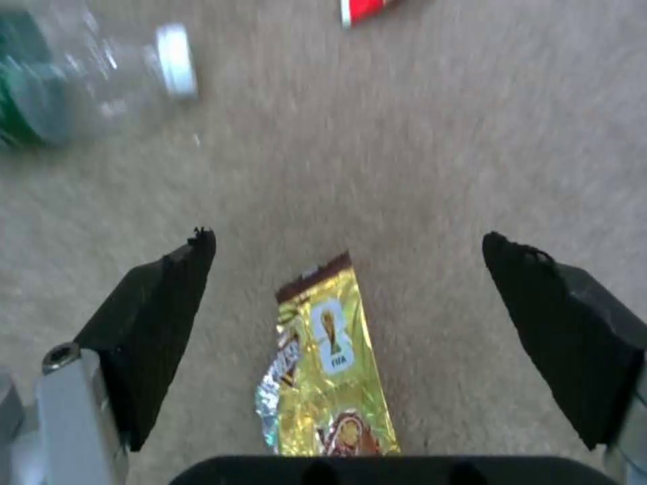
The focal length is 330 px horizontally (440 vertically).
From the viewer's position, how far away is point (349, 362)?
17.5cm

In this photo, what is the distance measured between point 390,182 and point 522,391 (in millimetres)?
125

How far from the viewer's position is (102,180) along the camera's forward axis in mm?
213

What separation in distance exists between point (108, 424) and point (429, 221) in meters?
0.19

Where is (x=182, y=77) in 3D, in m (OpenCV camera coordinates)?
(-0.096, -0.084, 0.219)

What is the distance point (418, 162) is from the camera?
0.22 metres

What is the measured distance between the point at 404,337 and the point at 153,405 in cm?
15.1

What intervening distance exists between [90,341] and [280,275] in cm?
13.7

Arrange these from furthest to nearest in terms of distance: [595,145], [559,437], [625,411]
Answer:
[595,145] → [559,437] → [625,411]

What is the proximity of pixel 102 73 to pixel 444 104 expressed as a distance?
0.756ft

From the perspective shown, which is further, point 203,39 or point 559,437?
point 203,39

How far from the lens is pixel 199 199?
0.21m

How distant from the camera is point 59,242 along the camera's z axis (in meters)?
0.20

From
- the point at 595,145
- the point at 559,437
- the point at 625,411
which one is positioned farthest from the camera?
the point at 595,145

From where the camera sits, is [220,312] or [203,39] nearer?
[220,312]

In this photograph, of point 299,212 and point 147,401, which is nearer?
point 147,401

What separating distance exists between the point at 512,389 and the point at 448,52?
181mm

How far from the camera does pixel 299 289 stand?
0.20 metres

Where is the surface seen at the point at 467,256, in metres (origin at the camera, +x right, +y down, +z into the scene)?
(0.092, 0.006, 0.212)

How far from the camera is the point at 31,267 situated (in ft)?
0.66

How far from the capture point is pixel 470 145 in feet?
0.75

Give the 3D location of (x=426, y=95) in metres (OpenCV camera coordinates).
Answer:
(0.073, -0.080, 0.236)

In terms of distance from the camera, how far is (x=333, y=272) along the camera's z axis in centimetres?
19.0
